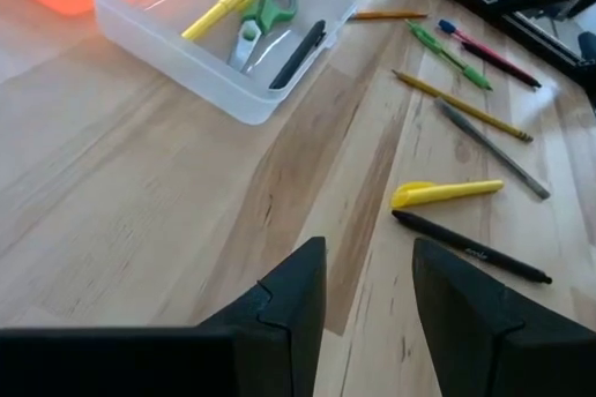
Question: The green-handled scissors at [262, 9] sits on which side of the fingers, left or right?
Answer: Left.

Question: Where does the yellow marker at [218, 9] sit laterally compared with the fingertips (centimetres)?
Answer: Left by 10.4 centimetres.

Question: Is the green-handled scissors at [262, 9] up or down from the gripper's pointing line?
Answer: Up.

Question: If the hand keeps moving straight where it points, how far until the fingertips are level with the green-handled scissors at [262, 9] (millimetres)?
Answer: 261 millimetres.

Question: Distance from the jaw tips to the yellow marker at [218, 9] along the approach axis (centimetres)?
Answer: 21.7 centimetres.

